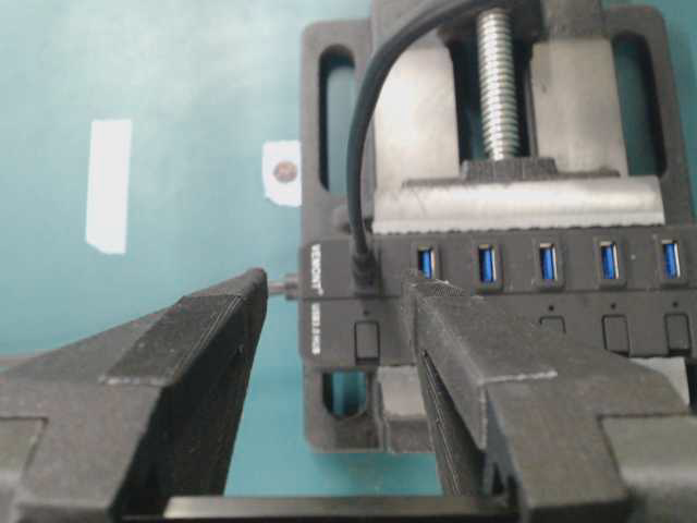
USB visible - True.
the spot at (524, 113) range from camera - 11.7 inches.
the spot at (583, 175) distance from viewpoint - 10.0 inches.
